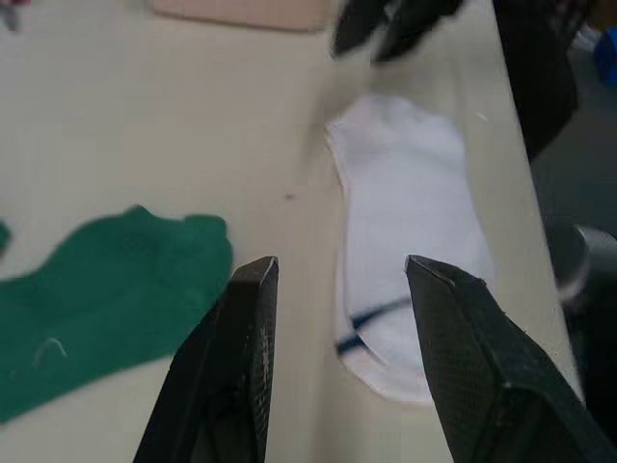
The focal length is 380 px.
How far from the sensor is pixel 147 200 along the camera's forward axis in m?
0.258

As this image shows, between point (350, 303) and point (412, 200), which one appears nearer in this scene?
point (350, 303)

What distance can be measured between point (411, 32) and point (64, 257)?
0.230 metres

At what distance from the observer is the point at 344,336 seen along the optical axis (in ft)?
0.629

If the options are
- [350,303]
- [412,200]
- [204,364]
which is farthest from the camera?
[412,200]

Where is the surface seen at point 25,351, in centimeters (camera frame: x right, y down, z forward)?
(-13.9, 6.0, 18.6)

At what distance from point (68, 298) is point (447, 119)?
296mm

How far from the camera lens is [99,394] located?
0.178 m

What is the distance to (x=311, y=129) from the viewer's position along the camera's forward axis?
30.5cm

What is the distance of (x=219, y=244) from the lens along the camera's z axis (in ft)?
0.738

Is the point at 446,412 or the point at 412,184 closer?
the point at 446,412

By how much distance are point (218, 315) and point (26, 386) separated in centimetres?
16.7

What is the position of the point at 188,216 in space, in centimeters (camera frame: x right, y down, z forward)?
(-7.5, -0.8, 23.9)

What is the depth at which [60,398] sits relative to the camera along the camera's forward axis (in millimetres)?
177

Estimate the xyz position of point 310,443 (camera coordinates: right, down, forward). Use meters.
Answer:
(0.001, 0.092, 0.163)

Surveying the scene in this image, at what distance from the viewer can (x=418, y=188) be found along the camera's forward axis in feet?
0.840

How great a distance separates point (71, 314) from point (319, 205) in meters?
0.153

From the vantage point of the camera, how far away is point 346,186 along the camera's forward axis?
25.8 cm

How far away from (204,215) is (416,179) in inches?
5.64

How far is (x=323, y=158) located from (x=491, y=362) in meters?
0.236

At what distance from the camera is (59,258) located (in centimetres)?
20.9

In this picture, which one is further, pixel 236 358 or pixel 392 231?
pixel 392 231

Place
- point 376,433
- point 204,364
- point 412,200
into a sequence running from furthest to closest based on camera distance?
point 412,200
point 376,433
point 204,364
